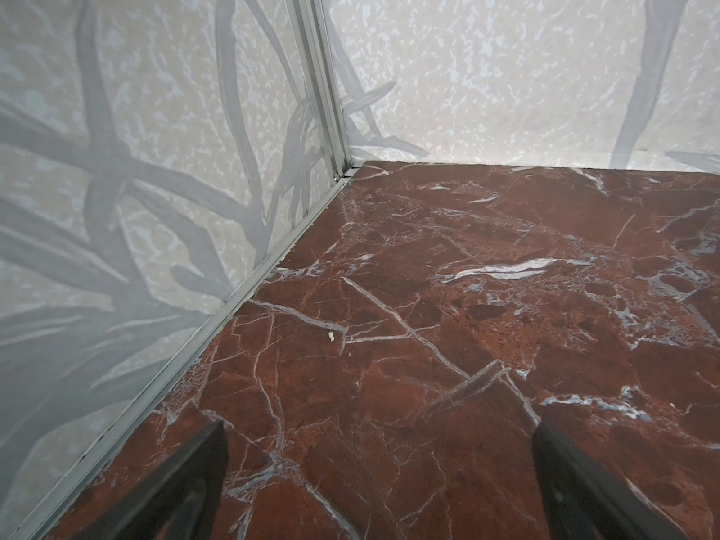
How far is the surface at (276, 455) located from the surface at (710, 503)?
Answer: Approx. 220 mm
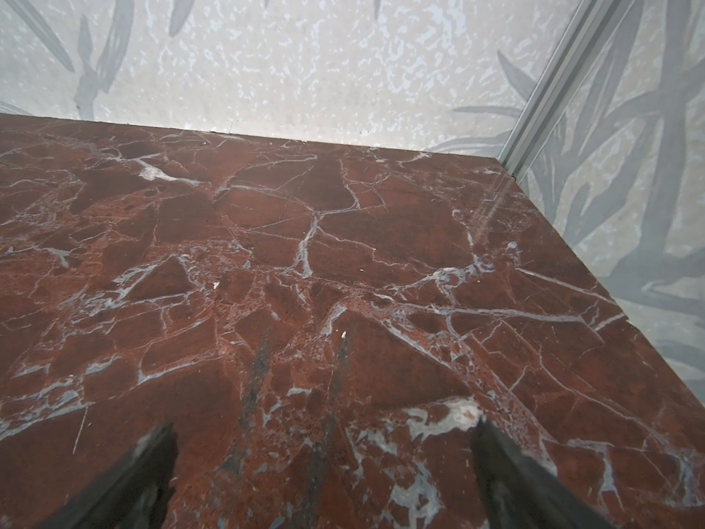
How far is the surface at (24, 381) located from the surface at (166, 366)?
Answer: Approx. 75 mm
